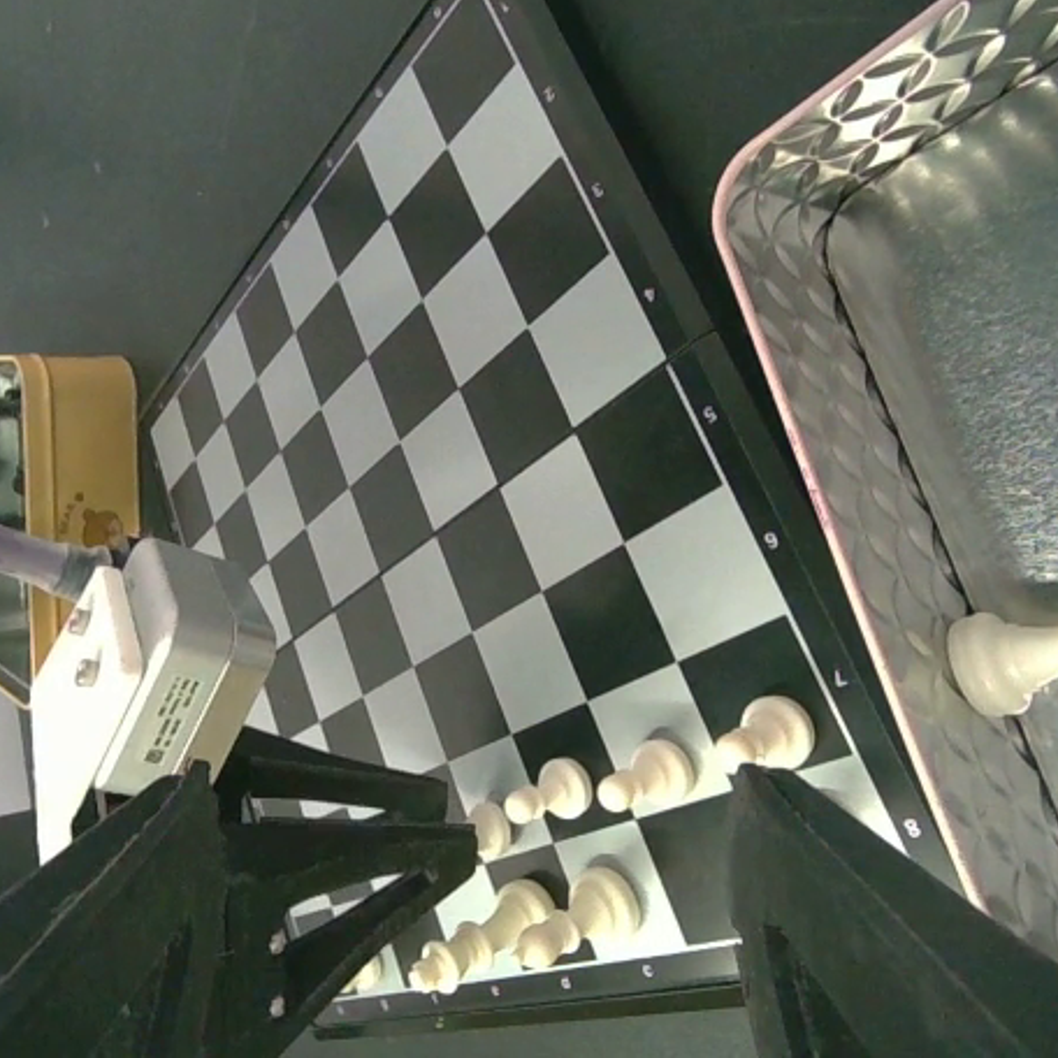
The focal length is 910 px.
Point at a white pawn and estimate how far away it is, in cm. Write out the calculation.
Position in the image: (660, 773)
Edges: (621, 811), (683, 752)
Span in pixels = √((683 - 621)² + (811 - 752)²) = 86 px
Actual span ≈ 2.1 cm
Distance = focal length × actual span / span in pixels = 910 × 2.1 / 86 = 22.2 cm
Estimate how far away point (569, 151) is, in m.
0.232
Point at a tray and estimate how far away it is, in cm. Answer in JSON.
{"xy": [959, 235], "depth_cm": 17.6}
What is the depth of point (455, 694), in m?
0.276
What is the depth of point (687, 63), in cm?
22.1
